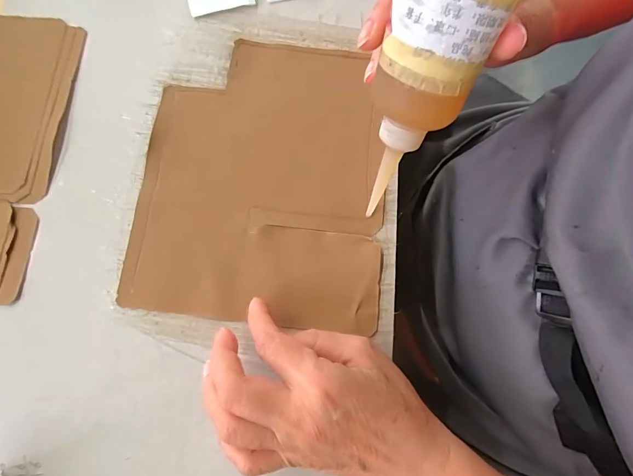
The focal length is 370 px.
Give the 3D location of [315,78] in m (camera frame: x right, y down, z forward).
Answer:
(-0.001, -0.138, 0.321)

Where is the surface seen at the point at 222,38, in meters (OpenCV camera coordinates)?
(-0.084, -0.178, 0.330)

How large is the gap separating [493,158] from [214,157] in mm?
223

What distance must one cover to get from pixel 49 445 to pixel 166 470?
0.256 feet

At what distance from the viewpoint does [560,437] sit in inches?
10.18

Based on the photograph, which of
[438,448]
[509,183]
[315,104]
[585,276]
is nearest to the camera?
[585,276]

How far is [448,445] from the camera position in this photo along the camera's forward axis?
217 millimetres

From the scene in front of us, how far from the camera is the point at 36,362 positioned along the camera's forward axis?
0.252 m

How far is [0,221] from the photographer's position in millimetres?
277

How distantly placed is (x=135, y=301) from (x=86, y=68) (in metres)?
0.209

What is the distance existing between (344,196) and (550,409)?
20.8 centimetres

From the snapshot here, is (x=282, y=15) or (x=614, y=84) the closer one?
(x=614, y=84)

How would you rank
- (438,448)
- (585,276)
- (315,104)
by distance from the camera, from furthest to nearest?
(315,104), (438,448), (585,276)

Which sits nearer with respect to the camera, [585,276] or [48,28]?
[585,276]

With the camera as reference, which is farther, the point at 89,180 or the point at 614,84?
the point at 89,180

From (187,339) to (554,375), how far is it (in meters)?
0.245

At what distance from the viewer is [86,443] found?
0.787 ft

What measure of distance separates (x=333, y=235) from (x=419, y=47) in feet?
0.466

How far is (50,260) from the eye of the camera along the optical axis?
27.4 cm

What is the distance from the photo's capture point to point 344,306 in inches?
10.56

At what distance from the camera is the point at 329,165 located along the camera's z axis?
0.298 meters

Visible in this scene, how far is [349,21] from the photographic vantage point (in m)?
0.338

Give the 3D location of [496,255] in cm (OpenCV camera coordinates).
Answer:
(12.5, 1.2, 25.7)
